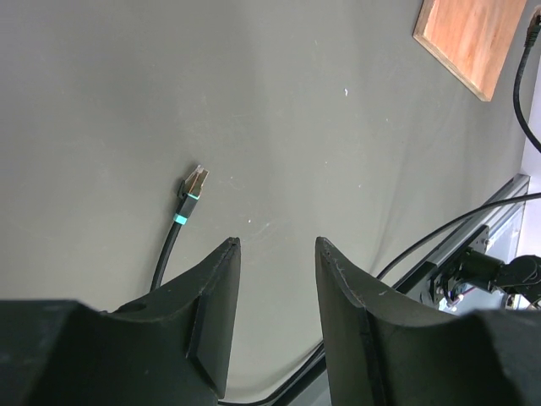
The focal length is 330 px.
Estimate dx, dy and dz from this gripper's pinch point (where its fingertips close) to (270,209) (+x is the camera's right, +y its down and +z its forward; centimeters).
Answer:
(-0.4, -1.4, 14.9)

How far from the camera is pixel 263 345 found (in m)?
0.350

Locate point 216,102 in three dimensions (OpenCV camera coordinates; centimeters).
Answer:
(-4.2, -7.2, 23.7)

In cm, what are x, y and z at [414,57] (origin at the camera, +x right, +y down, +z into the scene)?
(15.2, -15.9, 35.7)

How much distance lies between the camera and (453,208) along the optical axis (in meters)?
0.538

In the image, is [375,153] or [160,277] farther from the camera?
[375,153]

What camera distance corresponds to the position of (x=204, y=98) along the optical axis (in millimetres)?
231

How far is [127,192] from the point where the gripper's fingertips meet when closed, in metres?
0.123

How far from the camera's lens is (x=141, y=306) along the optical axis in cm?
7.4

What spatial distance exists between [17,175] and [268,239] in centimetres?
19.3

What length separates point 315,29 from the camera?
26.9cm

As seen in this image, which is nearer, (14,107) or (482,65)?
(14,107)

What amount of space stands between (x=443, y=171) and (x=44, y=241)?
47.8cm

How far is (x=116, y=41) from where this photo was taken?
18.9 centimetres

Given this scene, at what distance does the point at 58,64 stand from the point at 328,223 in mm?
265

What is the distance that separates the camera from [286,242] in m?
0.323

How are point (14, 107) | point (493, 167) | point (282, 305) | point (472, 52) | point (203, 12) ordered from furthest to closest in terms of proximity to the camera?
point (493, 167) > point (472, 52) > point (282, 305) > point (203, 12) > point (14, 107)

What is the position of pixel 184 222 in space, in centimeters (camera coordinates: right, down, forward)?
(-6.4, 1.3, 23.6)

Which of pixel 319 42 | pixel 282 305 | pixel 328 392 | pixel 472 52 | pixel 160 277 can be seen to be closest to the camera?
pixel 160 277

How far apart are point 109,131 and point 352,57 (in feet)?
0.719

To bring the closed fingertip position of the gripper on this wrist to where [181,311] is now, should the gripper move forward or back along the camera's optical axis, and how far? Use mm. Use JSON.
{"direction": "back", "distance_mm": 80}

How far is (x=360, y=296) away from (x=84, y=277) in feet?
0.666

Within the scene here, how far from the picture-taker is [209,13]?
0.215 metres

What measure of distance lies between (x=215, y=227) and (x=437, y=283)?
1.519ft

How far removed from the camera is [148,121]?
212 millimetres

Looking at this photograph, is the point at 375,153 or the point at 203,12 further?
the point at 375,153

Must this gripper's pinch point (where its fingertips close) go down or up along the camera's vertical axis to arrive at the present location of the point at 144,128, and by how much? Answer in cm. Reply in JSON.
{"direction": "up", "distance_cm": 6.7}
